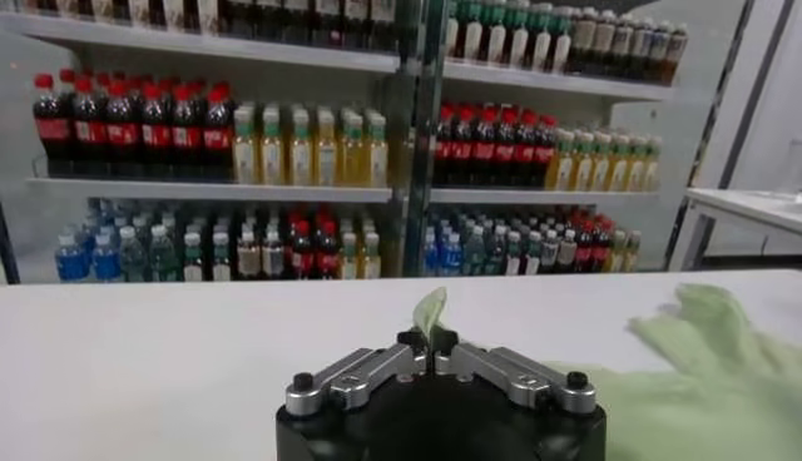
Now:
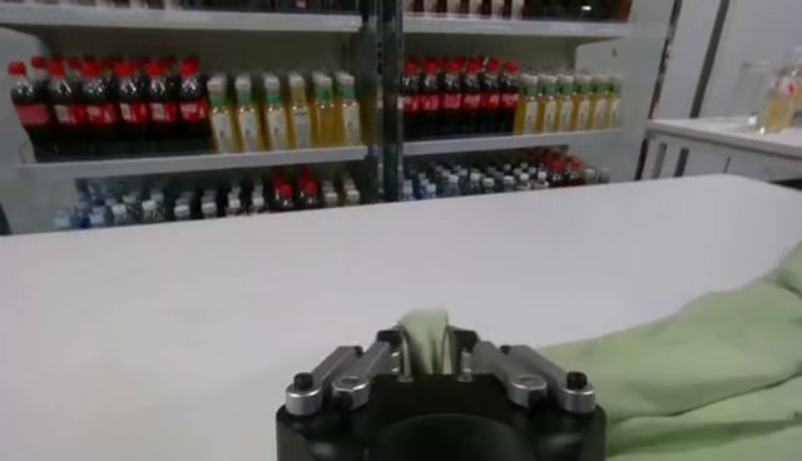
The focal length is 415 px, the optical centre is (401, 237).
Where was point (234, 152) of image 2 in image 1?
[254, 183]
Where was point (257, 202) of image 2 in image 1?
[271, 236]
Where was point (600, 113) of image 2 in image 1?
[636, 175]
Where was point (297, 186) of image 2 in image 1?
[315, 223]
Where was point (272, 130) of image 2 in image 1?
[295, 165]
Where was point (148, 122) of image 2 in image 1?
[169, 145]
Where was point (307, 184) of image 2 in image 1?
[325, 223]
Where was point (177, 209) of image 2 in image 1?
[187, 237]
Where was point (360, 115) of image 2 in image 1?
[388, 157]
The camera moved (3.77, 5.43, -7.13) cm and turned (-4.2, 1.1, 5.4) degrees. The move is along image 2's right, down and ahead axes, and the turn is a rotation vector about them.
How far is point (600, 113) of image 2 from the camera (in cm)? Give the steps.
Match in image 1: (636, 175)
Lens distortion: small
With the camera's turn undone = (636, 175) rotated by (4.2, -1.1, -5.4) degrees = (621, 123)
Disparity in x = 621 − 600 = 21 px
Pixels from centre = 621 − 401 = 220 px
Depth = (focal length × move right − pixels from centre × move ahead) ÷ disparity = (415 × 3.77 − 220 × (-7.13)) ÷ 21 = (1564.55 − (-1568.6)) ÷ 21 = 3133.15 ÷ 21 = 149.2 cm
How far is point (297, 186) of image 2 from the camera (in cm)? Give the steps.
Match in image 1: (315, 223)
Lens distortion: small
With the camera's turn undone = (315, 223) rotated by (4.2, -1.1, -5.4) degrees = (304, 201)
Disparity in y = 201 − 186 = 15 px
Pixels from centre = 201 − 237 = -36 px
Depth = (focal length × move down − pixels from centre × move ahead) ÷ disparity = (415 × 5.43 − (-36) × (-7.13)) ÷ 15 = (2253.45 − 256.68) ÷ 15 = 1996.77 ÷ 15 = 133.1 cm
